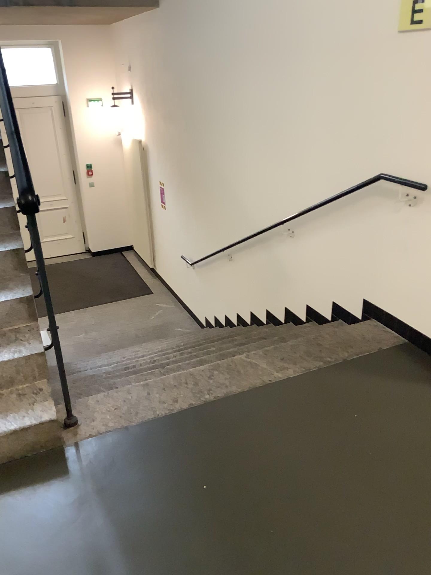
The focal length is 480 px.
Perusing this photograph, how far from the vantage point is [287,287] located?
3.86 metres

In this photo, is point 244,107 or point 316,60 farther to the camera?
point 244,107

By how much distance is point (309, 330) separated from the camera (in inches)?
119

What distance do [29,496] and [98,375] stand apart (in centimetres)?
116

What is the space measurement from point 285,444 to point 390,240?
1.34 m

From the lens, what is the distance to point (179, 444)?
6.62 feet

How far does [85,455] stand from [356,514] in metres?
1.08

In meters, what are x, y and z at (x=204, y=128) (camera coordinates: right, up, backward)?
(-0.10, 1.53, -4.75)

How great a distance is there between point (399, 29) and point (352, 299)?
156 centimetres

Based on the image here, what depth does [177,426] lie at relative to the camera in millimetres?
2123

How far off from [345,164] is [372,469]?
5.89 feet

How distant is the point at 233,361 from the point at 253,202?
6.03ft

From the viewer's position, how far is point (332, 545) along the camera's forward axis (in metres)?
1.58

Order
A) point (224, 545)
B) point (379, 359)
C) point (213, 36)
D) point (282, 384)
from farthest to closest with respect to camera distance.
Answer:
point (213, 36), point (379, 359), point (282, 384), point (224, 545)

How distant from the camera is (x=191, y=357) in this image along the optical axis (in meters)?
3.10

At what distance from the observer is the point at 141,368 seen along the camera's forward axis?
3.00 meters

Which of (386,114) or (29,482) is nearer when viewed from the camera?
(29,482)

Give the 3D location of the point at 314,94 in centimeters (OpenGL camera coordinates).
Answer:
(64, 120, -305)

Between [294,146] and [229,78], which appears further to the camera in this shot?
[229,78]

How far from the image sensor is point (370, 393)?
2299 mm

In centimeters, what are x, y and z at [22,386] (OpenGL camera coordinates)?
(-86, -47, -214)

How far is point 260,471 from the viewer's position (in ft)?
6.13

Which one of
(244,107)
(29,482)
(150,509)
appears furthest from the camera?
(244,107)
